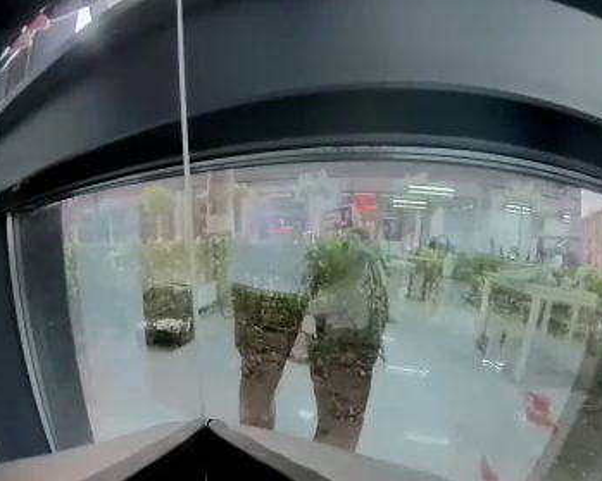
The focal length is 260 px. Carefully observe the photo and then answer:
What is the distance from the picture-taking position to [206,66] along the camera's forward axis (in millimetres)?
119

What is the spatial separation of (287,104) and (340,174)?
0.087 meters

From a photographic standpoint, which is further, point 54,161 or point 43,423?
point 43,423

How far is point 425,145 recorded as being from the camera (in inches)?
6.74

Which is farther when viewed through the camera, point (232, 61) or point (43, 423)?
point (43, 423)

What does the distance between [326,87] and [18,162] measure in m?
0.265

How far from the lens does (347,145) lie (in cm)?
17.8

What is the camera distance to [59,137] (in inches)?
5.49

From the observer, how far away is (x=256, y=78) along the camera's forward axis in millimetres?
116

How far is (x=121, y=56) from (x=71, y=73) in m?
0.054

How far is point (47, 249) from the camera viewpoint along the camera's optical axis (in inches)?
11.34

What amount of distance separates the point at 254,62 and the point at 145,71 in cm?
6.7

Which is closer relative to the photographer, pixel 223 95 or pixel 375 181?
pixel 223 95

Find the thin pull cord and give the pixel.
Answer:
[183,109]

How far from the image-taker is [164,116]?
0.124 metres

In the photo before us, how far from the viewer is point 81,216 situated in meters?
0.270

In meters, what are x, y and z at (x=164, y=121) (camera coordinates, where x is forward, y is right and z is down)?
(0.124, -0.067, -0.067)

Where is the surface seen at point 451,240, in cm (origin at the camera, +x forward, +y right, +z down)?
(20.6, 11.6, -0.3)
